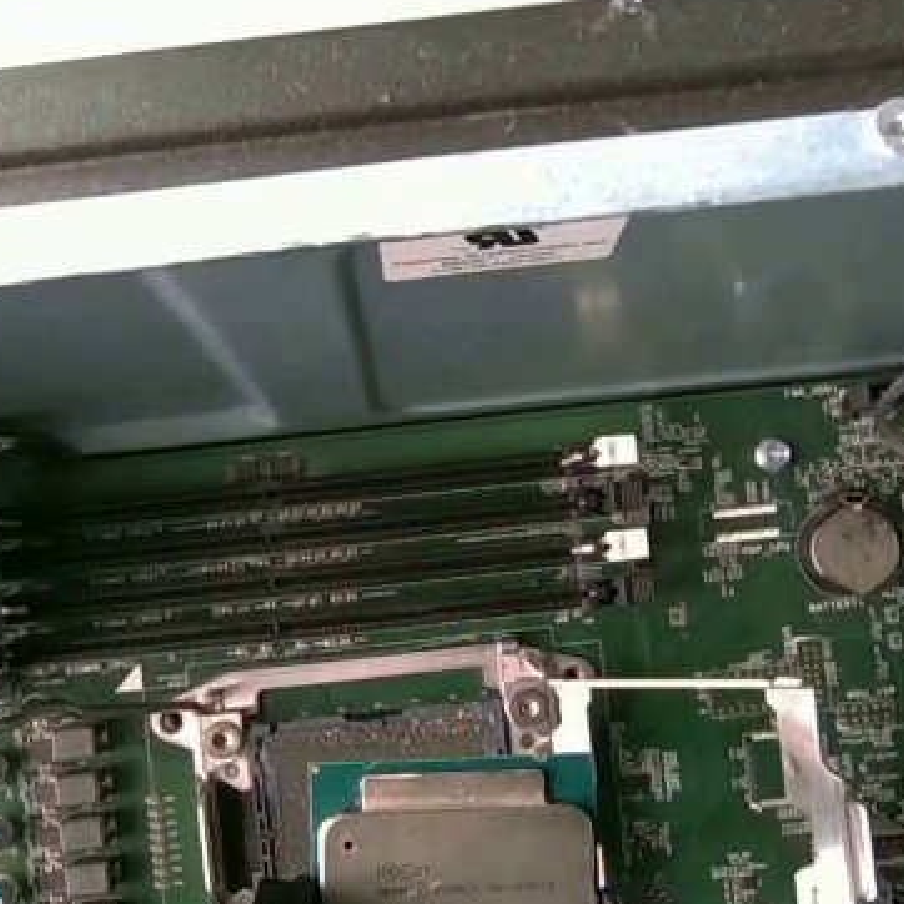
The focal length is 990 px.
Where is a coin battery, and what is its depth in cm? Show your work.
Location: (847, 548)
Edge pixels: (800, 548), (900, 548)
Apparent span = 900 − 800 = 100 px
Physical span ≈ 2.2 cm
Distance = focal length × physical span ÷ apparent span = 990 × 2.2 ÷ 100 = 21.8 cm
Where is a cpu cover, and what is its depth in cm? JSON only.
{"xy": [822, 785], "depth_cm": 17.7}
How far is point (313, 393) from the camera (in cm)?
19.0
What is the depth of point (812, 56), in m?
0.083
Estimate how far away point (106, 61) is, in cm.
8.4
